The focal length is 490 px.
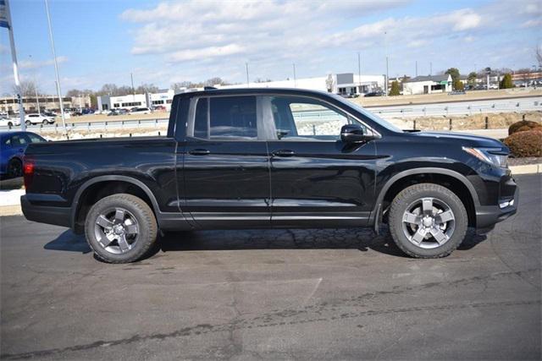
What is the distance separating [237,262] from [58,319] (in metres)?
2.05

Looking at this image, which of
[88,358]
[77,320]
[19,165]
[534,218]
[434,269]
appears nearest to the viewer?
[88,358]

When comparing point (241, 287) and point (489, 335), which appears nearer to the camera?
point (489, 335)

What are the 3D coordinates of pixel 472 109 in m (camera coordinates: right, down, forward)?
(14.05, -4.97, 33.97)

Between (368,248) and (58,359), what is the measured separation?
12.2 feet

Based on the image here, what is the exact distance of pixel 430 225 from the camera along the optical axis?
541cm

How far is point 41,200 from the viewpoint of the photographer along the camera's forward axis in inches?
230

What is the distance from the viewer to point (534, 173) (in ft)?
36.0

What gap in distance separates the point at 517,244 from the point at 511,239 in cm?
23

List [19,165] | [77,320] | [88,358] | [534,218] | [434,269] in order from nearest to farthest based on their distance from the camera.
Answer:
[88,358] → [77,320] → [434,269] → [534,218] → [19,165]

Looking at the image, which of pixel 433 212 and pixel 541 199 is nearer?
pixel 433 212

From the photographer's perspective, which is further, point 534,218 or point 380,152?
point 534,218

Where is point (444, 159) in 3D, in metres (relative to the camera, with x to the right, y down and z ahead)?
(1.89, -0.23, 5.29)

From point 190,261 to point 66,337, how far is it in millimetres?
2024

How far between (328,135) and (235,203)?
1.30m

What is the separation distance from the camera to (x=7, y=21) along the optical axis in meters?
13.8

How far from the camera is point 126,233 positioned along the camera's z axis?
5781 mm

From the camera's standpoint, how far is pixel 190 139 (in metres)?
5.57

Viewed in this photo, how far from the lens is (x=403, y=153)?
5309 mm

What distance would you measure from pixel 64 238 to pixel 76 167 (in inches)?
78.7

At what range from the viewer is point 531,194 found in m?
8.59

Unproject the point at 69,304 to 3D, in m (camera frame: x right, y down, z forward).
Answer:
(-1.93, 1.19, 4.64)

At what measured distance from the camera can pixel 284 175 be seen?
5414 mm
